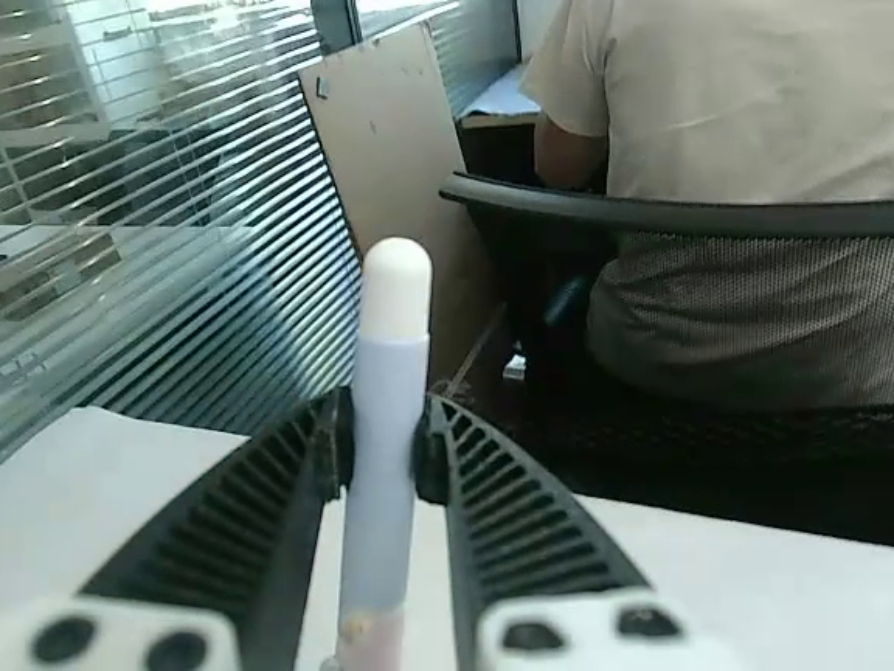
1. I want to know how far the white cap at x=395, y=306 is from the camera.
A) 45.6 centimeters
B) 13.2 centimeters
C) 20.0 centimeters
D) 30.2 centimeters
B
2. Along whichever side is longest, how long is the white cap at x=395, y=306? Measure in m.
0.020 meters.
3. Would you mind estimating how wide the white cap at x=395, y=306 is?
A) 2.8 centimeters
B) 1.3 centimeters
B
